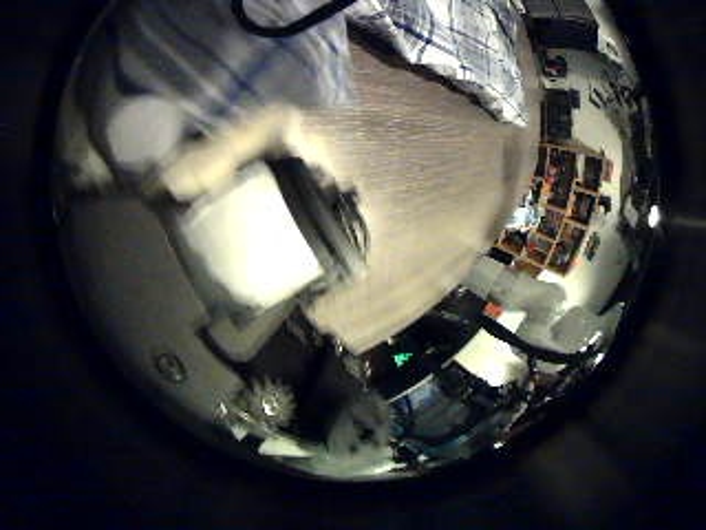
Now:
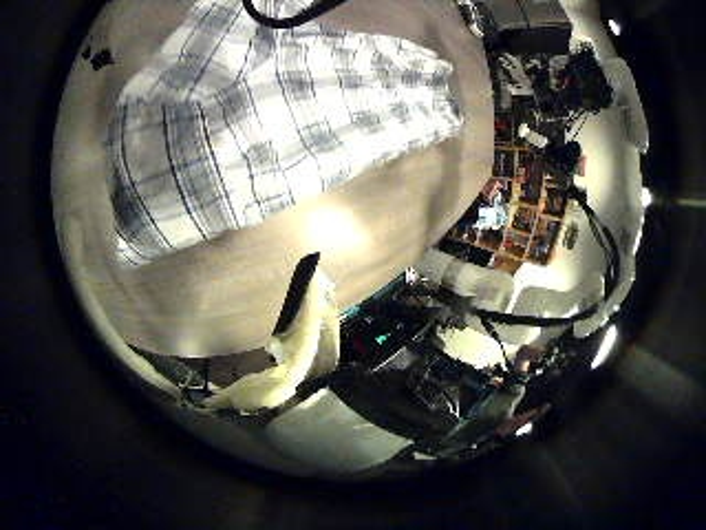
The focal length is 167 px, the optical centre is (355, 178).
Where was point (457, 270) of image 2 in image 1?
[511, 283]
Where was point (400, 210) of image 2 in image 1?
[479, 199]
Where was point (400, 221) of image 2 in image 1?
[475, 218]
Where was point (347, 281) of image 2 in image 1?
[383, 321]
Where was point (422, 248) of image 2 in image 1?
[482, 256]
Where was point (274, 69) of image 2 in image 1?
out of view
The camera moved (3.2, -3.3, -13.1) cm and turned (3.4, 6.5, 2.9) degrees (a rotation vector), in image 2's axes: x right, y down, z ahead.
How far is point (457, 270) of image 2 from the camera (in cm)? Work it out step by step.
Same point in image 1: (511, 283)
Lens distortion: too large to triangulate
Depth by eye ≈ 37.5 cm
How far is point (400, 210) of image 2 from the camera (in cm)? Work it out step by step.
Same point in image 1: (479, 199)
Lens distortion: too large to triangulate
Depth by eye ≈ 29.1 cm
